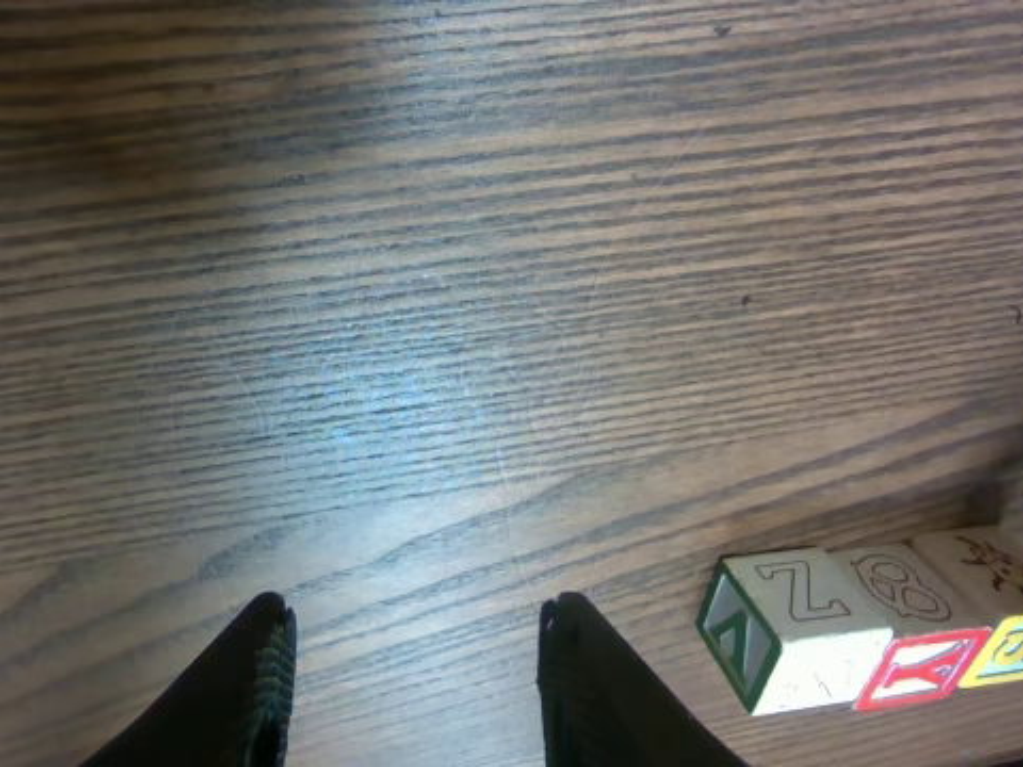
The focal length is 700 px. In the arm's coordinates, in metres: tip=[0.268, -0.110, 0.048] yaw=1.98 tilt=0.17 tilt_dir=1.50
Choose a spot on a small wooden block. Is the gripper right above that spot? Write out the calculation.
Small wooden block: at (972, 555)
Where the gripper would land: (363, 402)
Gap right in the image ≈ 0.168 m
Gap up in the image ≈ -0.059 m
Image right, in the arm's axes = (cos(yaw), sin(yaw)) = (cos(1.98), sin(1.98)) = (-0.398, 0.917)
Image up, in the arm's axes = (-sin(yaw), cos(yaw)) = (-0.917, -0.398)
Move = gap right × image right + gap up × image up = 0.168 × (-0.398, 0.917) + (-0.059) × (-0.917, -0.398) = (-0.013, 0.178) m
Goal = tip + move = (0.268, -0.110) + (-0.013, 0.178) = (0.255, 0.068) m
Length of the move = √((-0.013)² + 0.178²) = 0.178 m
Lined up (within 0.02 m)? 0.178 ≥ 0.02, so no
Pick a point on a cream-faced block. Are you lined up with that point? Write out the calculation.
Cream-faced block: at (793, 631)
Where the gripper would land: (363, 402)
Gap right in the image ≈ 0.102 m
Gap up in the image ≈ -0.059 m
Image right, in the arm's axes = (cos(yaw), sin(yaw)) = (cos(1.98), sin(1.98)) = (-0.398, 0.917)
Image up, in the arm's axes = (-sin(yaw), cos(yaw)) = (-0.917, -0.398)
Move = gap right × image right + gap up × image up = 0.102 × (-0.398, 0.917) + (-0.059) × (-0.917, -0.398) = (0.014, 0.117) m
Goal = tip + move = (0.268, -0.110) + (0.014, 0.117) = (0.282, 0.007) m
Length of the move = √(0.014² + 0.117²) = 0.118 m
Lined up (within 0.02 m)? 0.118 ≥ 0.02, so no
